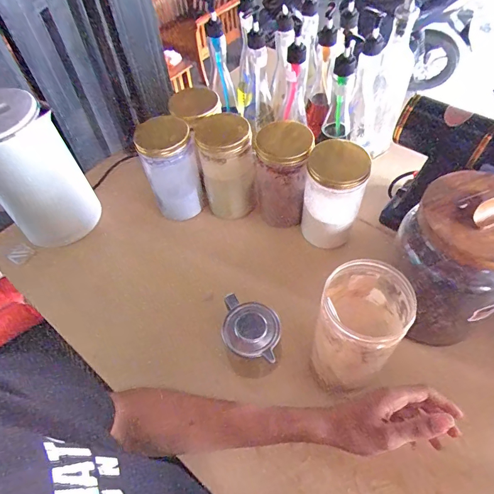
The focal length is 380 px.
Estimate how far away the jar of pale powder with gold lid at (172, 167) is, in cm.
65.1
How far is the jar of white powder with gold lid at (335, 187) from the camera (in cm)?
60.7
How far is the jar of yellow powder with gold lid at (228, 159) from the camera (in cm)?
67.1
